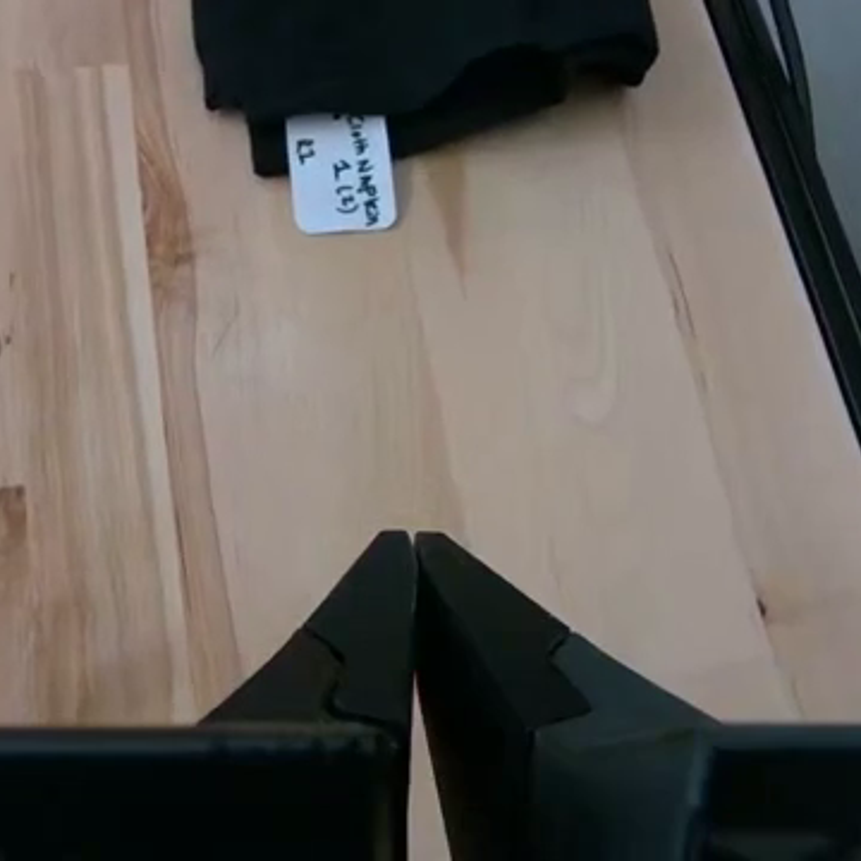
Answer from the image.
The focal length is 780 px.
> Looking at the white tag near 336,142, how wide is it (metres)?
0.035 m
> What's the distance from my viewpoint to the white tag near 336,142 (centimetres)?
27.1 cm
